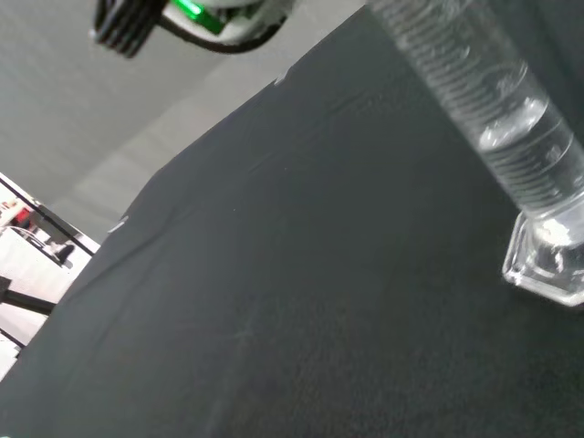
The actual distance between the spot at (169, 379) and the spot at (64, 31) is close to 173.2 cm.
The camera depth at the spot at (421, 132) is 35.5 cm.
The spot at (221, 63) and the spot at (516, 257) are 174.8 cm apart.
In this image, the depth of the spot at (169, 379) is roughly 35.5 cm.
In this image, the depth of the spot at (408, 276) is roughly 25.6 cm.
Seen from the camera, the spot at (64, 31) lies at a depth of 179.6 cm.
